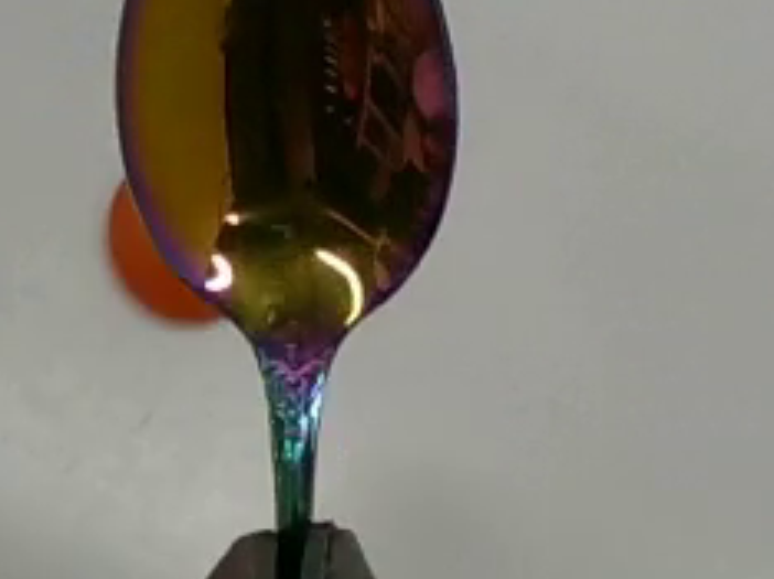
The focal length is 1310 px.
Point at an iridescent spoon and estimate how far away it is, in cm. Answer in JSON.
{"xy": [282, 38], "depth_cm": 12.4}
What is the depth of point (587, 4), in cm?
33.2
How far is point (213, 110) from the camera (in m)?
0.125
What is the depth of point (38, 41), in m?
0.337
